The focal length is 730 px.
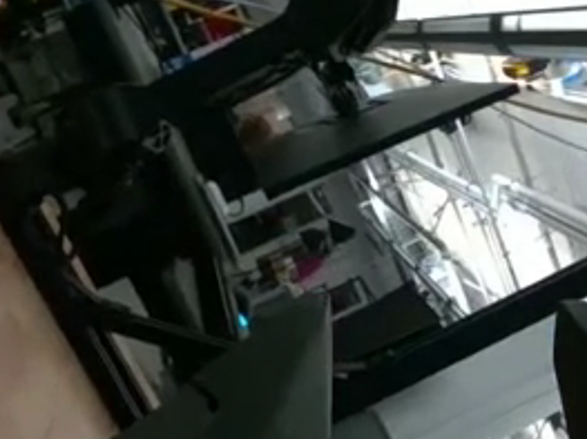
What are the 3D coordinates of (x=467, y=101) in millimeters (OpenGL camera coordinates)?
(289, 196, -1168)

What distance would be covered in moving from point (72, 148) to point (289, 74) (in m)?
0.220

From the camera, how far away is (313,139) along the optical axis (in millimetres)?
1294

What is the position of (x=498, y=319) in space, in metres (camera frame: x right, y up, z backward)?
(0.248, -0.121, -0.849)

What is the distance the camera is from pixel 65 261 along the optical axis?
79.1 cm

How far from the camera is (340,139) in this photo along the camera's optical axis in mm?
1230

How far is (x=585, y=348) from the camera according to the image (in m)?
0.089

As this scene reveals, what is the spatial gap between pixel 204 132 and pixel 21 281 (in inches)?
21.10

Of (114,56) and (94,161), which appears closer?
(94,161)

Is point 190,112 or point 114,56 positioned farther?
point 114,56

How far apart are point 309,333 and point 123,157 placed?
0.673 metres

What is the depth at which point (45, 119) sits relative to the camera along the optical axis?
74.3 cm

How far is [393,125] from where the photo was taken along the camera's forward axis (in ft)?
3.861

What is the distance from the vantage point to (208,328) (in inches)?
45.75

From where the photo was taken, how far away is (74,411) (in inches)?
28.23

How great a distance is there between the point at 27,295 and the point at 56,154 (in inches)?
5.44

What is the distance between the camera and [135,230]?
1129 mm

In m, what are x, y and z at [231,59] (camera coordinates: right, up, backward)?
(-0.058, 0.155, -0.704)

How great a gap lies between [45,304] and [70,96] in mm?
211

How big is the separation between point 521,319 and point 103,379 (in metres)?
0.477
